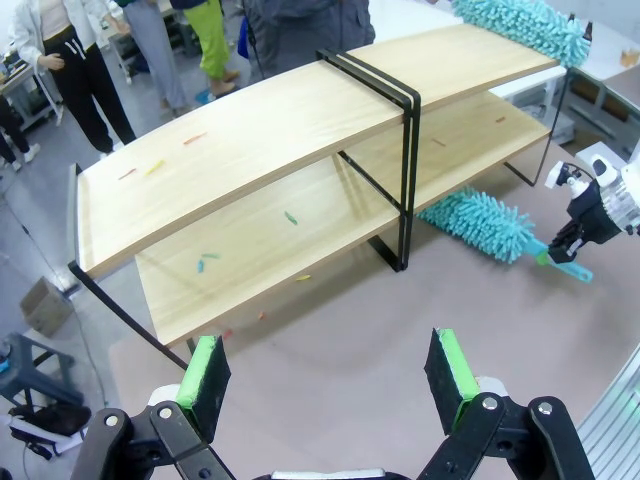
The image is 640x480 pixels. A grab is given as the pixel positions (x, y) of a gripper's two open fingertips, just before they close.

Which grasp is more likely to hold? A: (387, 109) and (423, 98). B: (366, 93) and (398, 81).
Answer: B

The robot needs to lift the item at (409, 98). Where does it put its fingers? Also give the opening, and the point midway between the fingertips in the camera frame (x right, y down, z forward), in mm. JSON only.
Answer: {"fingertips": [[346, 88], [391, 71]], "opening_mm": 77, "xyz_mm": [67, -222, 448]}

